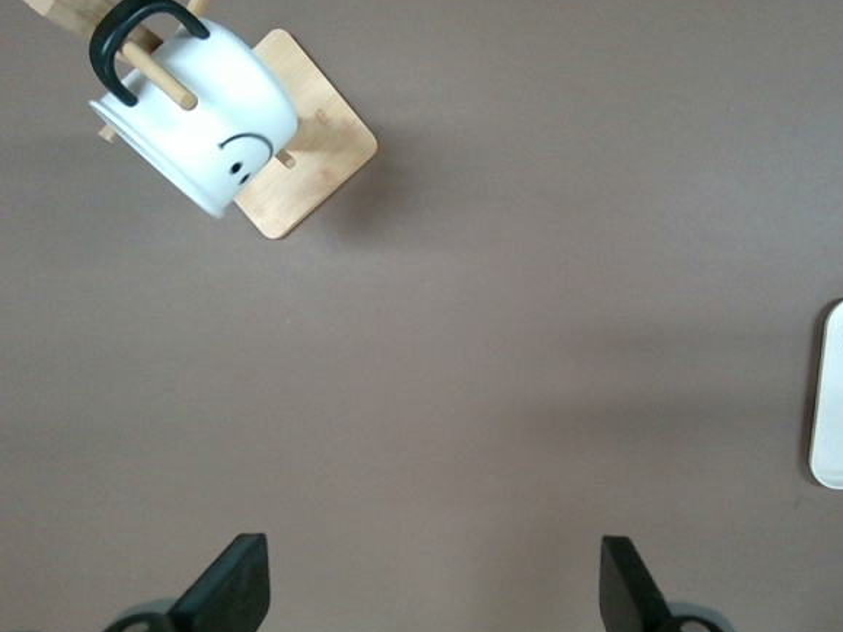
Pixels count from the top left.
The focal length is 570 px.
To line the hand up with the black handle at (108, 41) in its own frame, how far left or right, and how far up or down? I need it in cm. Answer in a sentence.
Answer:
The alignment correction needed for the black handle at (108, 41) in gripper coordinates is 17.7 cm to the left and 21.1 cm up.
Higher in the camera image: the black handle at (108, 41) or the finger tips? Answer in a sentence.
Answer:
The black handle at (108, 41) is higher in the camera image.
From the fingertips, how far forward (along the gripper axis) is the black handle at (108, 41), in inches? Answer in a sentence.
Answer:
Ignoring sideways offset, the black handle at (108, 41) is ahead of the fingertips along the approach axis by 5.7 in.
